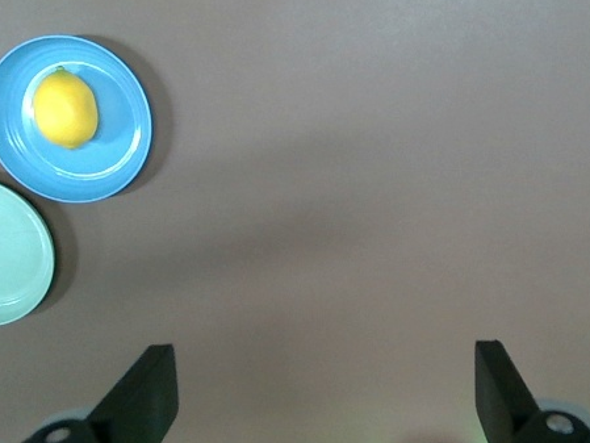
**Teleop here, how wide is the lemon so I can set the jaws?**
6.9 centimeters

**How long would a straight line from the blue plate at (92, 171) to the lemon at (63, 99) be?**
10.4 centimeters

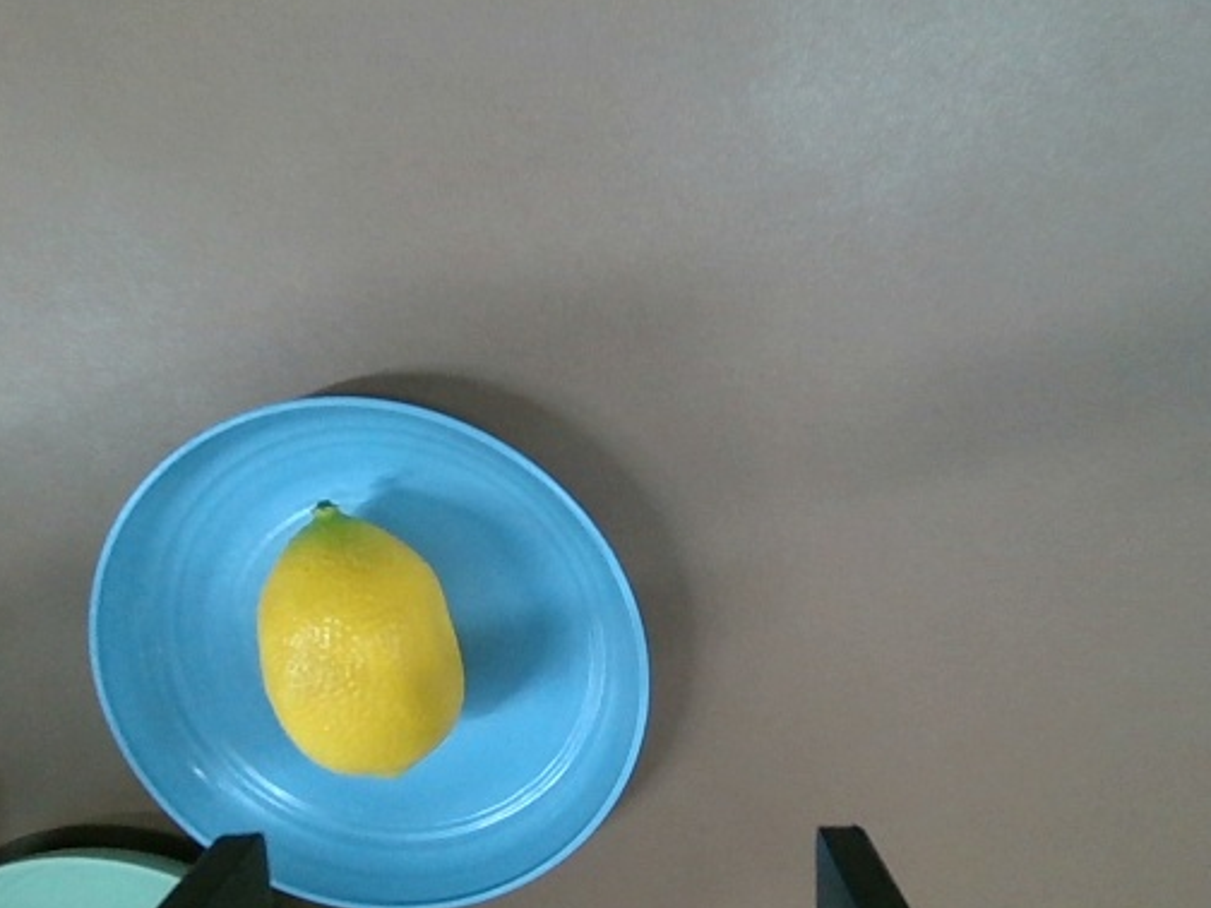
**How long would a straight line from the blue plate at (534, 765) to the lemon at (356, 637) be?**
9.9 centimeters

